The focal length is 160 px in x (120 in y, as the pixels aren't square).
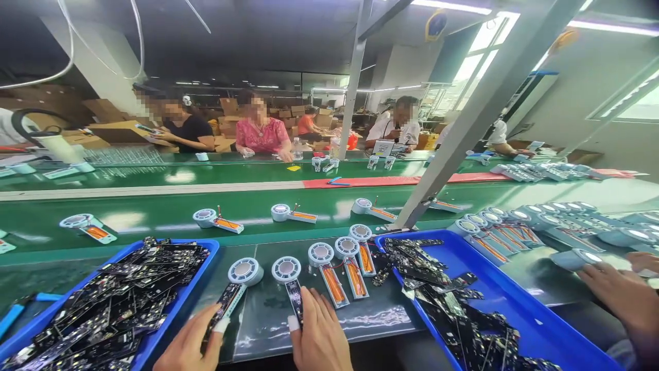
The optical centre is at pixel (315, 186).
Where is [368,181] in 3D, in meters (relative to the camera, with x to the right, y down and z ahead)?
(0.266, -0.030, 0.811)

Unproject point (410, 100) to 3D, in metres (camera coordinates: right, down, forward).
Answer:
(0.695, -0.828, 1.180)

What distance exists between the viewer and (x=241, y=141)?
1.213m

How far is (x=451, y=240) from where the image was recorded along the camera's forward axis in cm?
47.3

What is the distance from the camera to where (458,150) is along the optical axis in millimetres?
314

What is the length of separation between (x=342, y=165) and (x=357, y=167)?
0.376 ft

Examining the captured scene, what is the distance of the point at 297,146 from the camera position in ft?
10.635

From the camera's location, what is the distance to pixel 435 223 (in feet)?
1.767

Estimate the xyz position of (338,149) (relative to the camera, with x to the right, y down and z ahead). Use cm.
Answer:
(15.0, -32.0, 106.9)

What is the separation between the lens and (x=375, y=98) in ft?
15.857

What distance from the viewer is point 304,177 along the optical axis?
1135mm

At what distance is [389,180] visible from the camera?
83.7cm

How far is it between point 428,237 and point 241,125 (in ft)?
4.372

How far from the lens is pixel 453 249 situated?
0.447 meters
